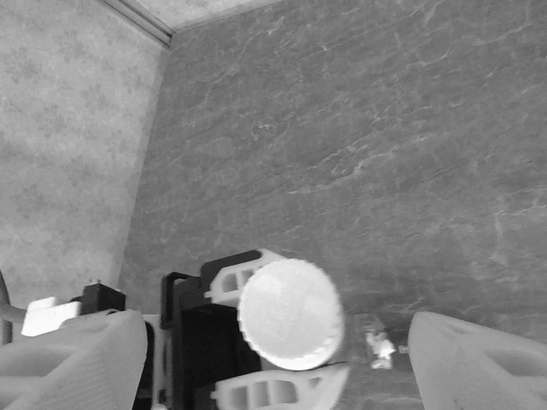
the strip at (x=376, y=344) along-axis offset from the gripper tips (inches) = 7.1
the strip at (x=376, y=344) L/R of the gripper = right
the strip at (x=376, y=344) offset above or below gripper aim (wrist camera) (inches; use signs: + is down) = +8.4
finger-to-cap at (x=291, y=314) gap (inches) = 1.5
